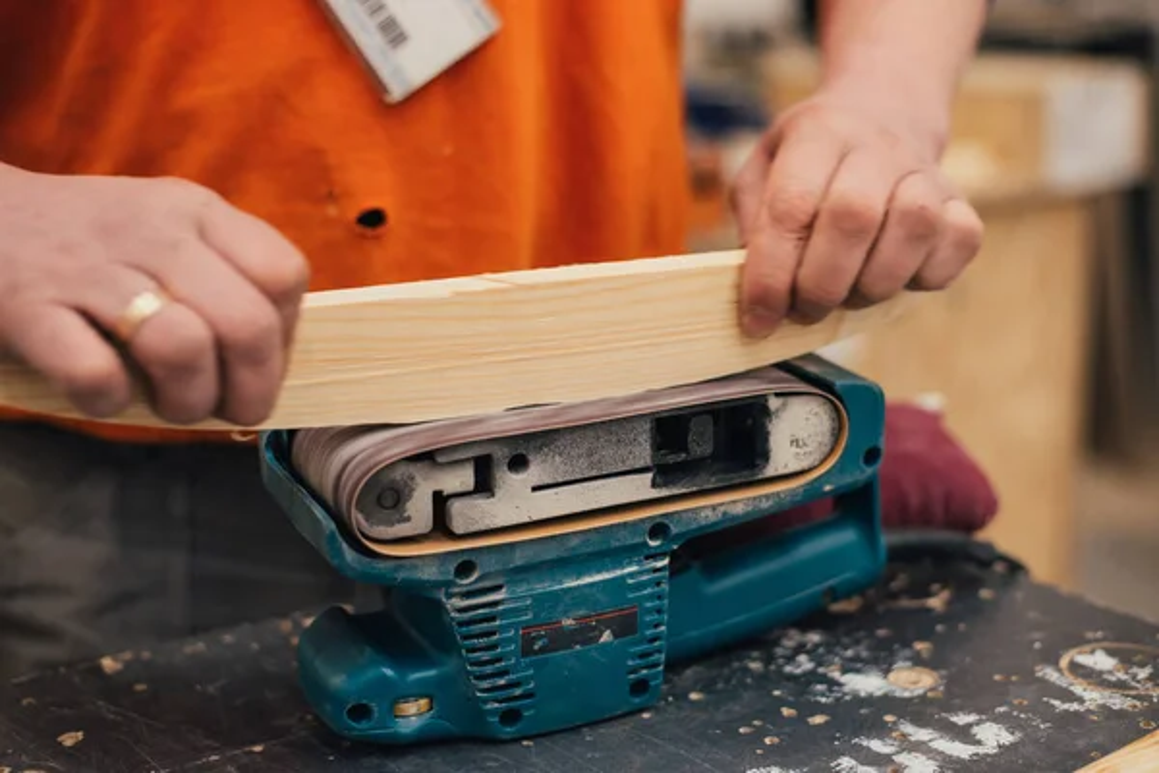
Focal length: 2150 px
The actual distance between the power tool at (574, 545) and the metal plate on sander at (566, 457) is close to 1.7 inches.
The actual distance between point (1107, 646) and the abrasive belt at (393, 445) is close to 15.7 inches.
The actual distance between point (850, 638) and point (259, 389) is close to 14.8 inches.
